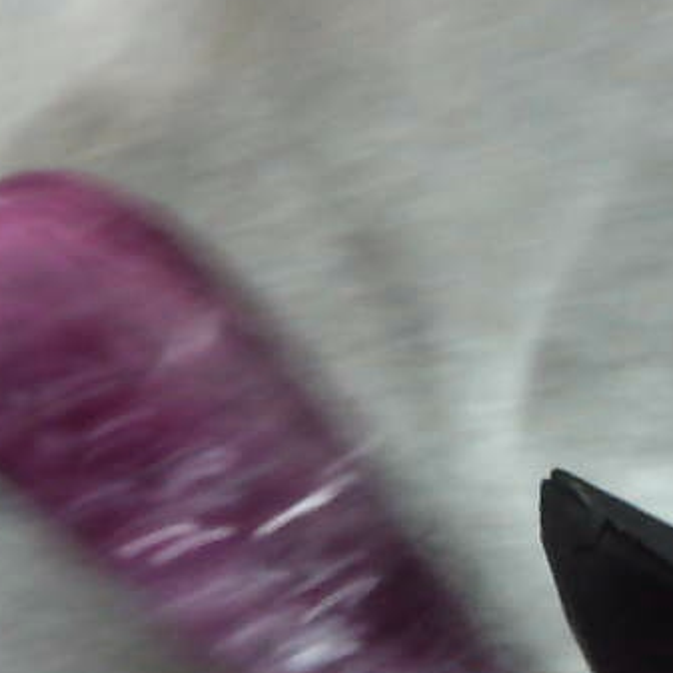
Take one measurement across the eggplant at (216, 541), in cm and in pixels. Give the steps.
Physical span ≈ 3.3 cm
Endpoints: (151, 613), (329, 420)
Span in the image = √((329 − 151)² + (613 − 420)²) = 263 px
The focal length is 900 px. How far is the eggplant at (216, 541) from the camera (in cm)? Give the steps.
Distance = focal length × physical span / span in the image = 900 × 3.3 / 263 = 11.3 cm
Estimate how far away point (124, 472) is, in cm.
10.8
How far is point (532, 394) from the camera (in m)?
0.16
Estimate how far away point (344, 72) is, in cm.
14.6
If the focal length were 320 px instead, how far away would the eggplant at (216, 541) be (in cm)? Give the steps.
Distance = focal length × physical span / span in the image = 320 × 3.3 / 263 = 4.0 cm
